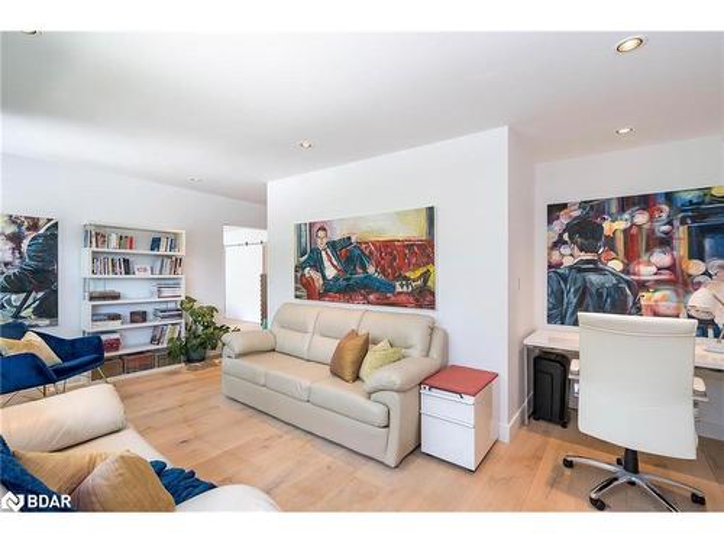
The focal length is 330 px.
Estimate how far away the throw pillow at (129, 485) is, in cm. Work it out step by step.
Edges: (71, 499), (173, 499)
True size ≈ 30.8 cm
Apparent size = 173 - 71 = 102 px
Depth = focal length * true size / apparent size = 330 * 30.8 / 102 = 99.6 cm
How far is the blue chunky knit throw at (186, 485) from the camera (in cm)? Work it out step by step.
Edges: (151, 460), (179, 505)
True size ≈ 20.8 cm
Apparent size = sqrt((179 - 151)^2 + (505 - 460)^2) = 53 px
Depth = focal length * true size / apparent size = 330 * 20.8 / 53 = 129.5 cm
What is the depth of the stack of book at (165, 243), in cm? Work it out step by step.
Edges: (150, 243), (177, 245)
True size ≈ 35.6 cm
Apparent size = sqrt((177 - 150)^2 + (245 - 243)^2) = 27 px
Depth = focal length * true size / apparent size = 330 * 35.6 / 27 = 435.1 cm
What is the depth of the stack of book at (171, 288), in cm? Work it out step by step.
Edges: (155, 288), (184, 288)
True size ≈ 36.4 cm
Apparent size = 184 - 155 = 29 px
Depth = focal length * true size / apparent size = 330 * 36.4 / 29 = 414.2 cm
